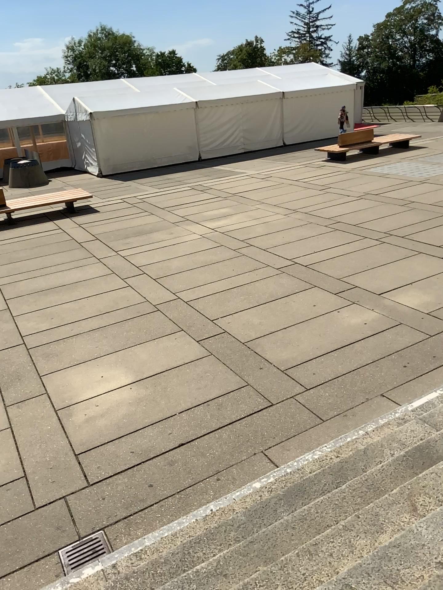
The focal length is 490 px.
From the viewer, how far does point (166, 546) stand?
290 cm

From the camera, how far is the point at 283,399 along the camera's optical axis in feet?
15.0

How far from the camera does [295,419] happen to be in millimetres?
4293

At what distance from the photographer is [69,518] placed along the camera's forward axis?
11.2 feet

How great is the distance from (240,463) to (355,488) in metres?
1.12

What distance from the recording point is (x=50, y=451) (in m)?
4.06

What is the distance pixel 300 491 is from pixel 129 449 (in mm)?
1521

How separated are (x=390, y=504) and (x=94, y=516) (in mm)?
2008

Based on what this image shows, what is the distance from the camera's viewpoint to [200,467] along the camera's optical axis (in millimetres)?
3797

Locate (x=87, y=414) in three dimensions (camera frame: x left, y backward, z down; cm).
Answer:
(122, -450, 116)

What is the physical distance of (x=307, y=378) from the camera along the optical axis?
4840 millimetres

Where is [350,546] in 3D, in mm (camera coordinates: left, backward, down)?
(-633, -2379, 1254)

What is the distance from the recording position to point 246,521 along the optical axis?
2982 millimetres

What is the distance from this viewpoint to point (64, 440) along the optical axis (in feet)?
13.8

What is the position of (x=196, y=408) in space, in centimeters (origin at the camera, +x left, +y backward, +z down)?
(23, -452, 110)
